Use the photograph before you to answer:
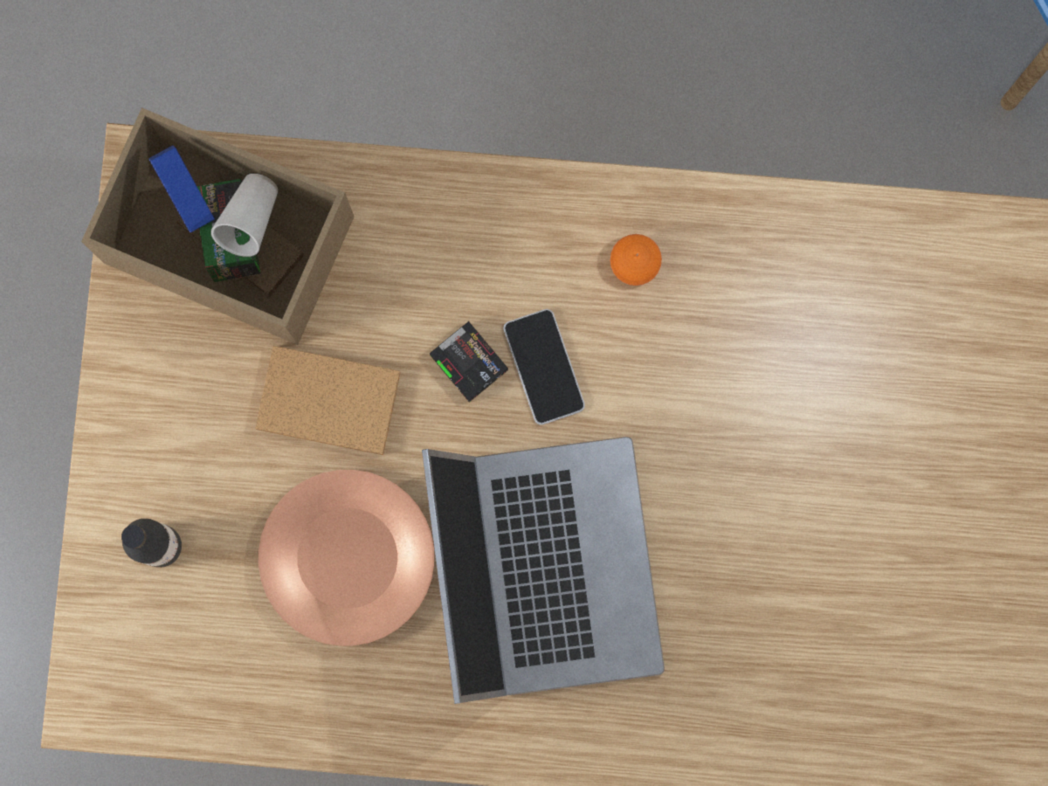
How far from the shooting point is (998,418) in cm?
330.6

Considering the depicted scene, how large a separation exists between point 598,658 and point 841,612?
344mm

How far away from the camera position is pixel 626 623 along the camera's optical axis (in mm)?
3262

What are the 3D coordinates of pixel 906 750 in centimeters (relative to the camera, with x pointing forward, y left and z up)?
(325.2, -52.8, -49.4)

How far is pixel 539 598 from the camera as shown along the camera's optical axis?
3265 mm

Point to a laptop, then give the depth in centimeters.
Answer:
(542,568), 327.1 centimeters

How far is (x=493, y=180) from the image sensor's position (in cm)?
334.8

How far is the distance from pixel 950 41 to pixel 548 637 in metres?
1.398

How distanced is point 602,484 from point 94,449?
0.713 m

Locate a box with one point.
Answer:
[327, 400]

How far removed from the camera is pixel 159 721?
3.259m

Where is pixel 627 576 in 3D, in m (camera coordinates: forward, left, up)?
(3.269, -0.144, -0.255)

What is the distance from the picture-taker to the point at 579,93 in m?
4.019

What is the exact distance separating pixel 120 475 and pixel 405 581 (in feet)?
1.404

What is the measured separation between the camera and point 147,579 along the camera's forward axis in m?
3.282

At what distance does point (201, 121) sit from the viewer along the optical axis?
4015 millimetres
